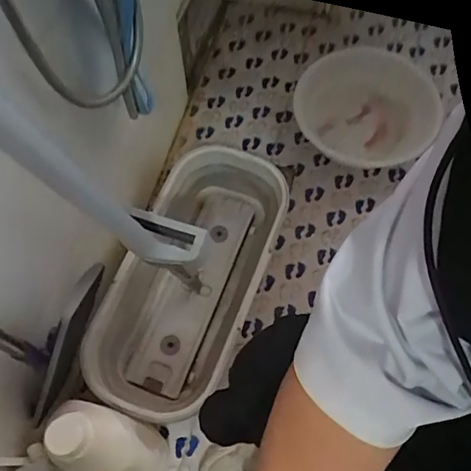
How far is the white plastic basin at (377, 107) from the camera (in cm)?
118.2
